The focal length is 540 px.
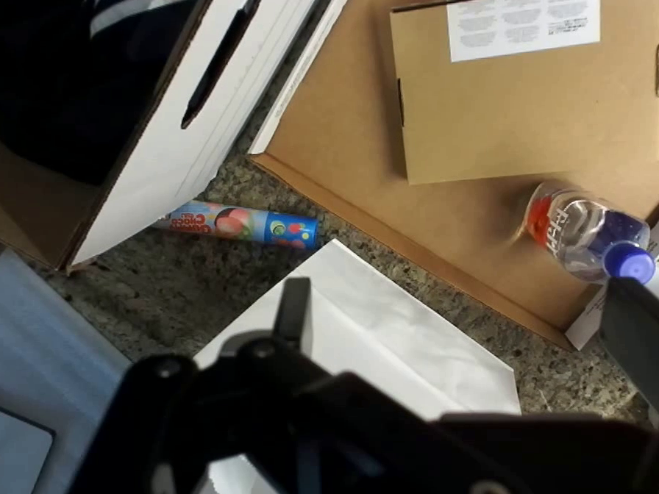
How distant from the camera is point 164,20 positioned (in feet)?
1.232

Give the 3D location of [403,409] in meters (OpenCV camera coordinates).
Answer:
(0.012, 0.027, 0.090)

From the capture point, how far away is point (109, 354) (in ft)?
1.661

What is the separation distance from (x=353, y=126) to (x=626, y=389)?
441 millimetres

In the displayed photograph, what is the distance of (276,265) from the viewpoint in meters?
0.603

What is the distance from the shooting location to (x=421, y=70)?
0.496 meters

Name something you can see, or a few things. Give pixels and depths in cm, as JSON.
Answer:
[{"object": "tan cardboard tray", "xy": [343, 129], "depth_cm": 54.8}, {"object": "bottle", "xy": [585, 236], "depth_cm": 42.7}]

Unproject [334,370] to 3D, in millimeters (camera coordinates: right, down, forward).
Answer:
(3, 77, 338)

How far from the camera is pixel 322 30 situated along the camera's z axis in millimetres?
505

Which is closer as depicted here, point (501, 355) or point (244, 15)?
point (244, 15)

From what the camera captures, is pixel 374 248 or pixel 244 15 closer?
pixel 244 15

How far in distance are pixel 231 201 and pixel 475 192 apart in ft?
0.851

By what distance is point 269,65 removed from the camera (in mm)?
487

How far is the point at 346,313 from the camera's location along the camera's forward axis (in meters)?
0.421

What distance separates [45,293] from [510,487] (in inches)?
19.88

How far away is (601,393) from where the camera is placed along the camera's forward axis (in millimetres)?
619

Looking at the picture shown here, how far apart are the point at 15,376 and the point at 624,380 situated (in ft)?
2.110
